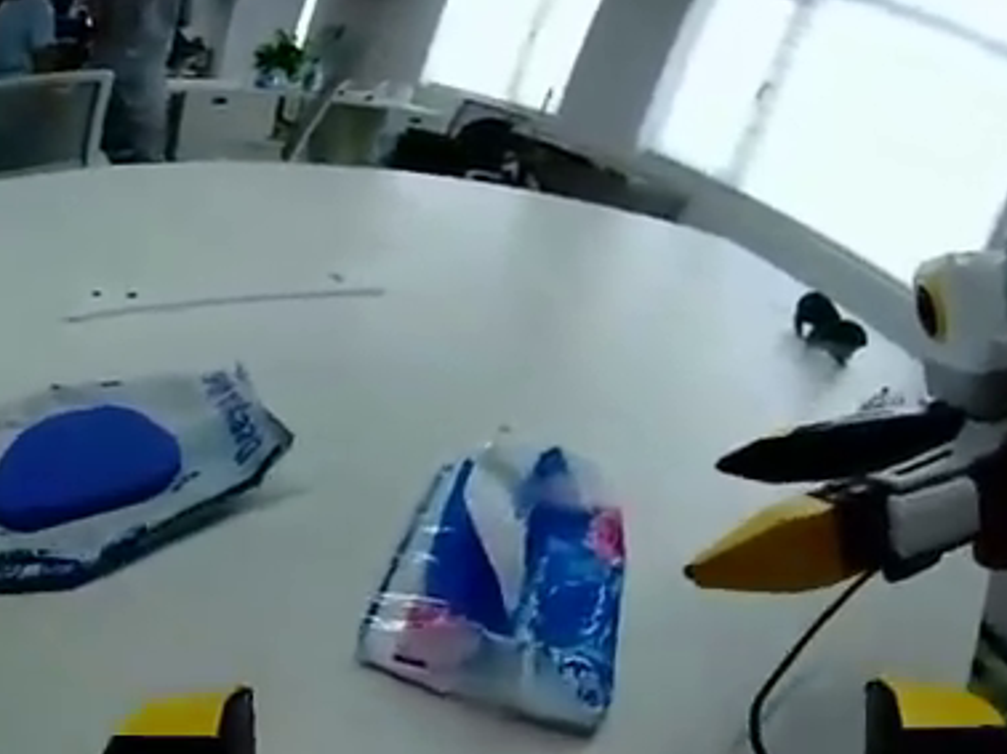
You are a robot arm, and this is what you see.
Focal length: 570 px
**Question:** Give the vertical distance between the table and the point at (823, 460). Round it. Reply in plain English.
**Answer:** Measured up from the table, the point at (823, 460) is at 10 centimeters.

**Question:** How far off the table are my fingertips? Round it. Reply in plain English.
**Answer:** The tool tip's height over the table is 9 centimeters.

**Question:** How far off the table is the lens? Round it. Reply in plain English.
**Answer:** The lens's height over the table is 20 centimeters.

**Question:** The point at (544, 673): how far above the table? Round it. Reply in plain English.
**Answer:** The point at (544, 673) is 3 centimeters above the table.

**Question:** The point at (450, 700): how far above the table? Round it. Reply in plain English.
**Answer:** Measured up from the table, the point at (450, 700) is at 0 centimeters.

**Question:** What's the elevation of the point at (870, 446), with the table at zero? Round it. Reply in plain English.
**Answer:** Measured up from the table, the point at (870, 446) is at 12 centimeters.

